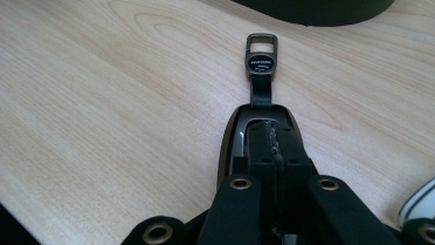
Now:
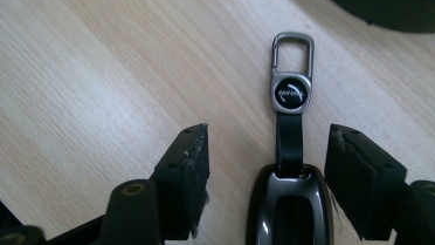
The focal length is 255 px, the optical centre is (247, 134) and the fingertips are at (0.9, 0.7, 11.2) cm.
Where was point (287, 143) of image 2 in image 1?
[258, 93]
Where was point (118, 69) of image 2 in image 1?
[116, 73]
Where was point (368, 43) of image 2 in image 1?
[310, 35]
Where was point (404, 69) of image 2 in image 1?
[342, 45]
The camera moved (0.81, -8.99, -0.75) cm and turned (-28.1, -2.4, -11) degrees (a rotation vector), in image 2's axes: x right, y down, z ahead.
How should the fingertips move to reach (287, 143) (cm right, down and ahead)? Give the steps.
In image 1: (258, 93)
Lens distortion: small
Without the rotation = (258, 93) rotated by (28.1, 2.4, 11) degrees = (296, -54)
Disparity in y = -54 - 143 = -197 px
Pixels from centre = -54 - 134 = -188 px
Depth = (focal length · move down - pixels from centre · move ahead) / disparity = (255 · (-8.99) - (-188) · (-0.75)) / (-197) = (-2292.45 - 141) / (-197) = -2433.45 / (-197) = 12.4 cm
Right of the camera = (x - centre x) · depth / focal length = (287 - 247) · 12.4 / 255 = 1.9 cm
Down from the camera = (y - centre y) · depth / focal length = (143 - 134) · 12.4 / 255 = 0.4 cm
Offset = (right, down, depth) - fingertips = (1.9, 0.4, 12.4) - (0.9, 0.7, 11.2) = (1.0, -0.3, 1.2) cm
Between the fingers? maybe
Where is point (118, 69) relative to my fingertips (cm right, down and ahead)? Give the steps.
In image 1: (116, 73)
Lens distortion: small
Without the rotation = (116, 73) rotated by (28.1, 2.4, 11) degrees = (122, -122)
Disparity in y = -122 - 69 = -191 px
Pixels from centre = -122 - 134 = -256 px
Depth = (focal length · move down - pixels from centre · move ahead) / disparity = (255 · (-8.99) - (-256) · (-0.75)) / (-191) = (-2292.45 - 192) / (-191) = -2484.45 / (-191) = 13.0 cm
Right of the camera = (x - centre x) · depth / focal length = (118 - 247) · 13.0 / 255 = -6.6 cm
Down from the camera = (y - centre y) · depth / focal length = (69 - 134) · 13.0 / 255 = -3.3 cm
Offset = (right, down, depth) - fingertips = (-6.6, -3.3, 13.0) - (0.9, 0.7, 11.2) = (-7.5, -4.0, 1.8) cm
Between the fingers? no
